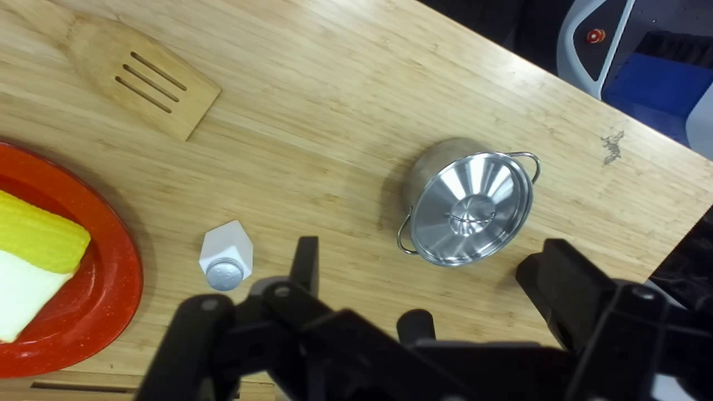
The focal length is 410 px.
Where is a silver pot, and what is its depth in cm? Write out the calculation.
Pixel: (469, 182)
Endpoints: (403, 190), (526, 218)
Apparent size = sqrt((526 - 403)**2 + (218 - 190)**2) = 126 px
True size ~ 12.3 cm
Distance from the camera = focal length * true size / apparent size = 410 * 12.3 / 126 = 40.0 cm
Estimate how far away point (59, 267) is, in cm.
34.7
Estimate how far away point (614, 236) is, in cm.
52.7
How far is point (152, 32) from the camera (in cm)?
31.2
